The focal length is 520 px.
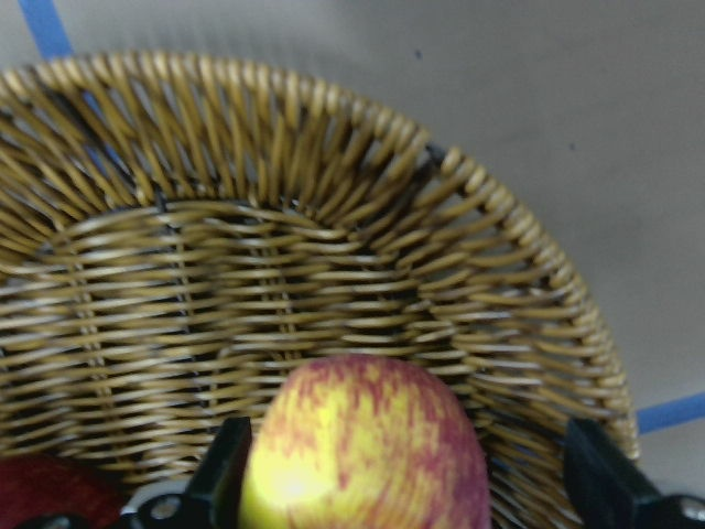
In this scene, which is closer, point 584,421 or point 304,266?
point 584,421

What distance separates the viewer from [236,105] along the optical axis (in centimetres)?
13.0

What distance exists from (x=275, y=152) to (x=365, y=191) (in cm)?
2.7

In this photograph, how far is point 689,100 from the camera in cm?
16.1

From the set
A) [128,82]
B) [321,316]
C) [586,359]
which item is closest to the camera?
[128,82]

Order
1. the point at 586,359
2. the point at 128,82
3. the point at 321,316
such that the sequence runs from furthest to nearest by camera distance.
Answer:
the point at 321,316 > the point at 586,359 > the point at 128,82

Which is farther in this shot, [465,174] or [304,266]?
[304,266]

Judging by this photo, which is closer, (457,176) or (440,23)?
(457,176)

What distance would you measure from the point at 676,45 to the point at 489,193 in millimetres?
85

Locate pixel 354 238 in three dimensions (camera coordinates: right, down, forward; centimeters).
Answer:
(-0.3, -0.8, 16.3)

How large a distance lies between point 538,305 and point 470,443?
0.044 meters

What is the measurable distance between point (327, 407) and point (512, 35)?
0.399 feet

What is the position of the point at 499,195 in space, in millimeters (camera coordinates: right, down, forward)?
(35, -18, 131)

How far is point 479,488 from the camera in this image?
130mm

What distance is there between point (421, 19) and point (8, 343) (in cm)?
16.5

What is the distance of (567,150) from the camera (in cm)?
16.6

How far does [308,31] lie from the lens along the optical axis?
156 mm

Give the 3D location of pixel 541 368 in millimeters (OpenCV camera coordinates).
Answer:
(56, 33, 162)

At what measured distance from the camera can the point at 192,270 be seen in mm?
164

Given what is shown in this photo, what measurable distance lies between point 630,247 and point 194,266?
0.146m

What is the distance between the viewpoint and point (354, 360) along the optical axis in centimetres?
14.2

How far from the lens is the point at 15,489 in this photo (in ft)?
0.481

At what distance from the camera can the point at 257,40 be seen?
6.15 inches
